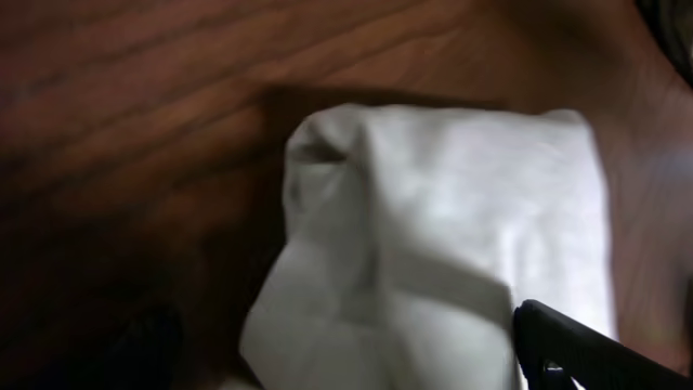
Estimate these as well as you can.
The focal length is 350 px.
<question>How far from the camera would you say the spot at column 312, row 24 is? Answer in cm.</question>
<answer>Roughly 14.9 cm.</answer>
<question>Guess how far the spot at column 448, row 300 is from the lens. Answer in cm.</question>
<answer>9.2 cm.</answer>
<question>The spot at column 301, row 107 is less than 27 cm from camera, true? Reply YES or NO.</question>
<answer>YES</answer>
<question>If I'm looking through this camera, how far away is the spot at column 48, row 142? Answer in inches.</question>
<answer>The spot at column 48, row 142 sits about 3.7 in away.</answer>
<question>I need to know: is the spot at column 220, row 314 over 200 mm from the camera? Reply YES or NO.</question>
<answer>NO</answer>
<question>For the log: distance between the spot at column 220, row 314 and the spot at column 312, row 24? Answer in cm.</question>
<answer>Straight line: 12.0 cm.</answer>
